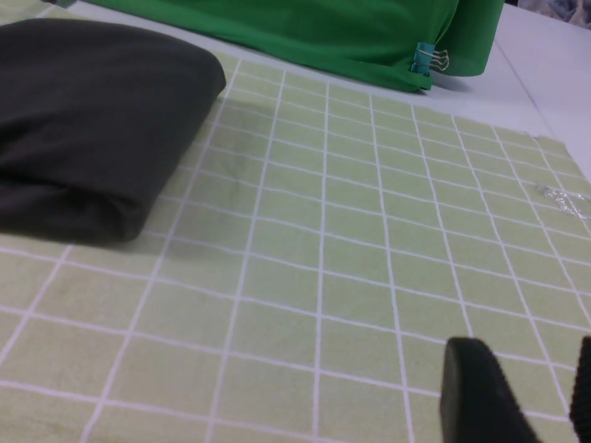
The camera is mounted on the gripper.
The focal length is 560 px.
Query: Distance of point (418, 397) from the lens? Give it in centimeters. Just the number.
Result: 29.5
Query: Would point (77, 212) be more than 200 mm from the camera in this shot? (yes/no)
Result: Yes.
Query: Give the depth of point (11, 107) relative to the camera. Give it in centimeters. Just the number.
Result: 35.8
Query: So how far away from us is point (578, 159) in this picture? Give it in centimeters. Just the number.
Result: 61.6
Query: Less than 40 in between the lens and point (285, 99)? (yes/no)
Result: Yes.
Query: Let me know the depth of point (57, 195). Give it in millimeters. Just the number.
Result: 337
